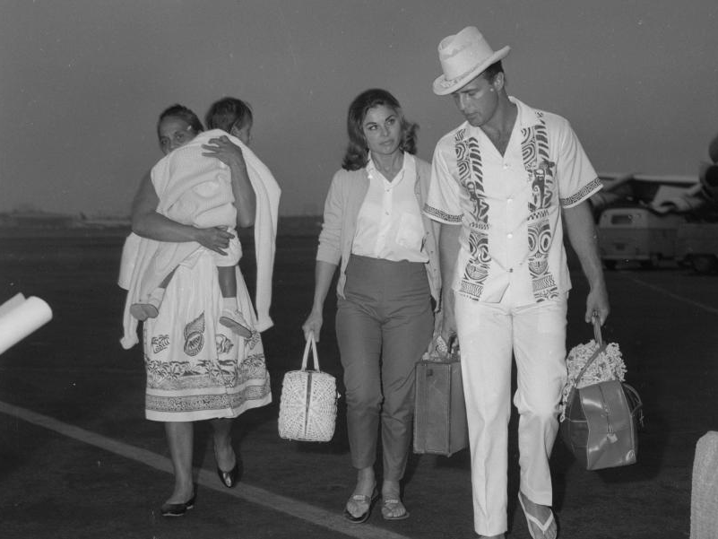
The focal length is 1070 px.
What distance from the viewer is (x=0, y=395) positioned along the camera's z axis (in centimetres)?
852

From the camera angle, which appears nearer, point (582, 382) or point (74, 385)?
point (582, 382)

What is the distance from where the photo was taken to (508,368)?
14.7 feet

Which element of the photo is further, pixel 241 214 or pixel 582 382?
pixel 241 214

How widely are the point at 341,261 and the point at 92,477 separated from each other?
74.0 inches

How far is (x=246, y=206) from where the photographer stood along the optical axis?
5299 millimetres

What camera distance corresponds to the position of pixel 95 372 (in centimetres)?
975

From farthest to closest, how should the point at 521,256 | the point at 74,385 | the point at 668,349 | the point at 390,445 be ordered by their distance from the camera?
1. the point at 668,349
2. the point at 74,385
3. the point at 390,445
4. the point at 521,256

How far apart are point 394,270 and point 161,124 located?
4.82 ft

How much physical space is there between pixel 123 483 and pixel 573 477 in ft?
7.97

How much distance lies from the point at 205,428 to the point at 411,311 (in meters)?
2.68

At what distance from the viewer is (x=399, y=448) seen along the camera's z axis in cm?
515

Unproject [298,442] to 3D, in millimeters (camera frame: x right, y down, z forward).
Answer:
(-383, 1088, 6750)

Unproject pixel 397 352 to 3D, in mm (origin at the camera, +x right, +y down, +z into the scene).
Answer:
(183, 391, 5087)

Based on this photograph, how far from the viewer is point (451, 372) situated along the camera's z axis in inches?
186

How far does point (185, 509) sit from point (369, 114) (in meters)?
2.07

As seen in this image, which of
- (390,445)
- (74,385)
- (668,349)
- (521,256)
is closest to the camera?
(521,256)

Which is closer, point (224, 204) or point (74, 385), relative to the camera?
point (224, 204)

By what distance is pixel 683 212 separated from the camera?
113 feet

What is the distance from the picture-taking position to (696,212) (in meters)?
36.3

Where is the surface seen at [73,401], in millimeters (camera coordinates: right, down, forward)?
(-2178, 1004, 8210)

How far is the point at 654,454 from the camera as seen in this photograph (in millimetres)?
6400

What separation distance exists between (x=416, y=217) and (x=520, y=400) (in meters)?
1.07
